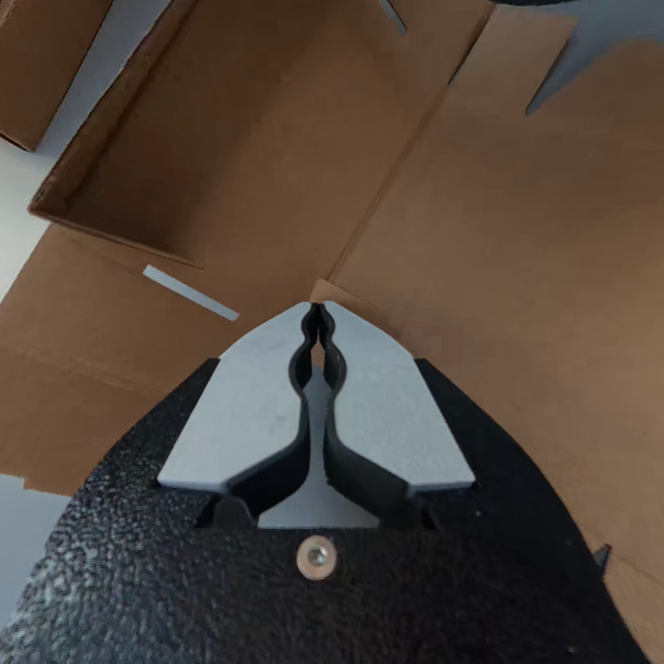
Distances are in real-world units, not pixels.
As the crow flies, the spot at <536, 43> to the spot at <653, 157> is 7.5 centimetres.
Of the spot at <536, 43> and the spot at <271, 347>, the more remote from the camera is the spot at <536, 43>.
Measured point to point, the spot at <324, 214> and the spot at <634, 61> are 14.5 centimetres apart.
From the viewpoint of this photo, the spot at <259, 492> is 6.7 centimetres away.
The camera is separated from the spot at <324, 214> by 15.0 centimetres.
The segment joining the spot at <271, 347> and the spot at <259, 492> has a length of 4.2 centimetres.
The spot at <567, 376> sits 13.1 centimetres from the camera.
